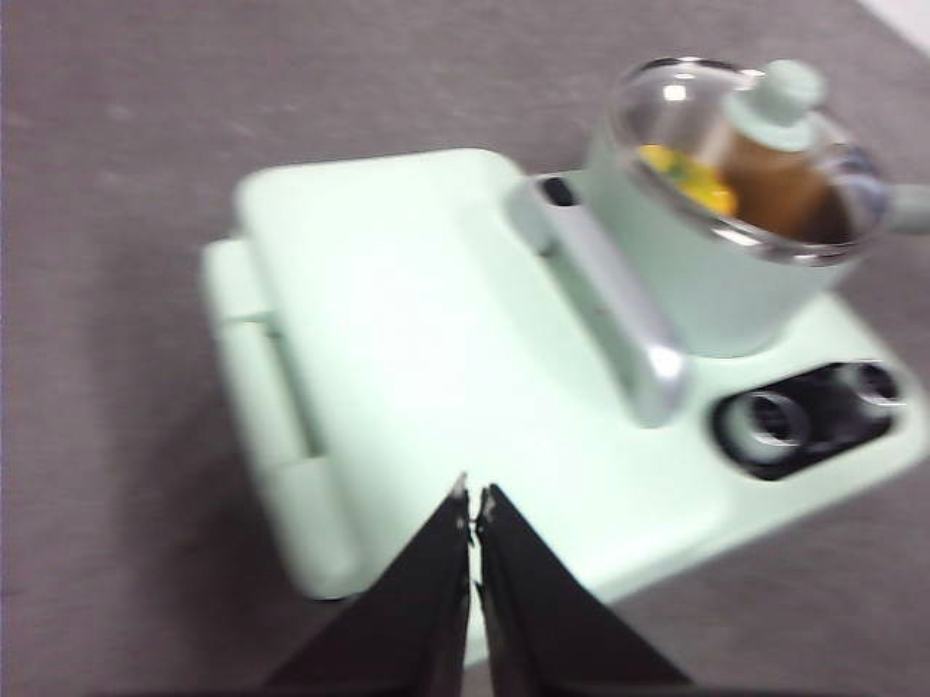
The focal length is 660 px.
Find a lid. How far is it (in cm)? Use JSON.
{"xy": [715, 163], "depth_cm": 39.5}
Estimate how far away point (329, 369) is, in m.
0.29
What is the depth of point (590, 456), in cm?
28.5
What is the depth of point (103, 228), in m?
0.42
